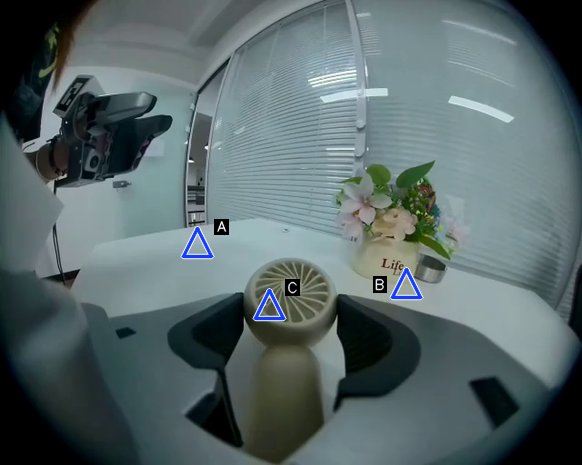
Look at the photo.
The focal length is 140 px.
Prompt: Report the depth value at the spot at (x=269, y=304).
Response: 0.061 m

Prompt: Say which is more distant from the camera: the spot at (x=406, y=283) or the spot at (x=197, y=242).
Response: the spot at (x=197, y=242)

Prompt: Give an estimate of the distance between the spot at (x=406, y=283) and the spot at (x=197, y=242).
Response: 0.448 m

